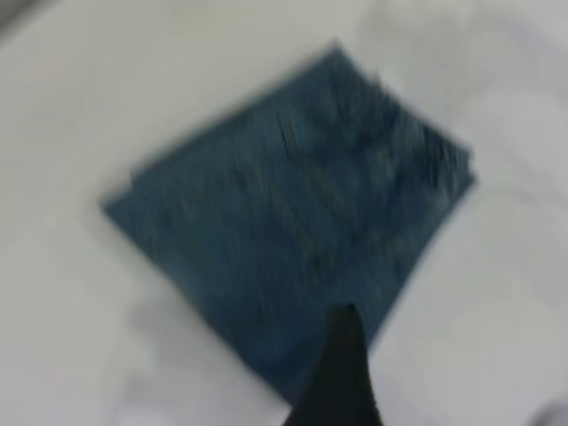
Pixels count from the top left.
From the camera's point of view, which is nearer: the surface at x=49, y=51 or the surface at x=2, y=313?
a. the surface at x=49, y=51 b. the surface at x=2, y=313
b
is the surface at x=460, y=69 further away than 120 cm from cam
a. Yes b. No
b
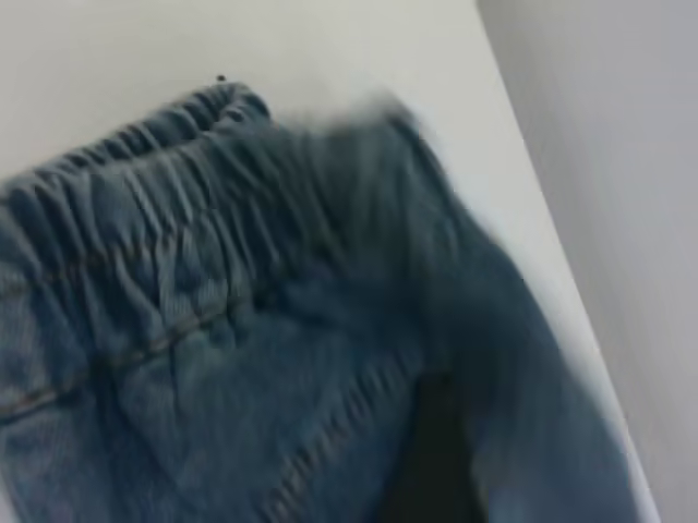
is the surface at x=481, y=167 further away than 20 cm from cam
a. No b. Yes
b
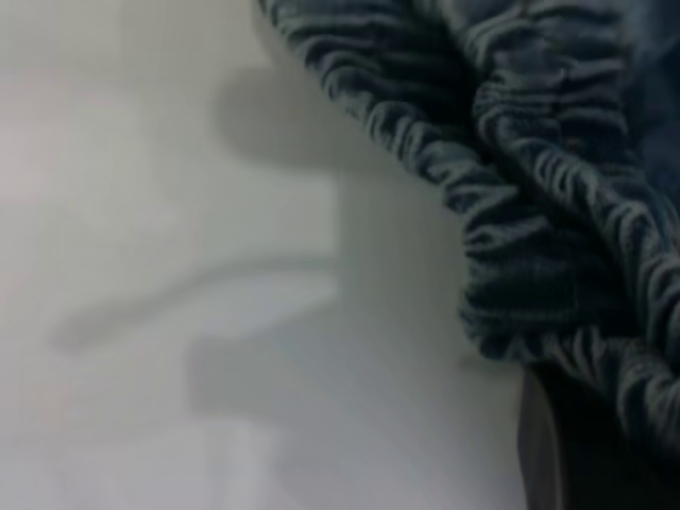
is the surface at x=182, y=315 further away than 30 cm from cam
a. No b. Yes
a
